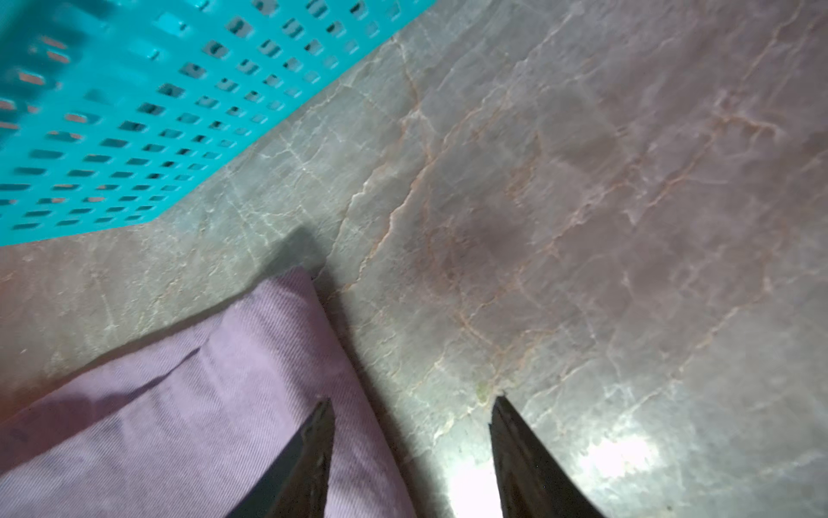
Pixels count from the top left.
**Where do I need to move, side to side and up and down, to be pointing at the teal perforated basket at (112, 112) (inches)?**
left: 3.7 inches, then up: 3.3 inches

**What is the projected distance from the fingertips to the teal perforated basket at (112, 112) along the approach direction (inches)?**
1.4 inches

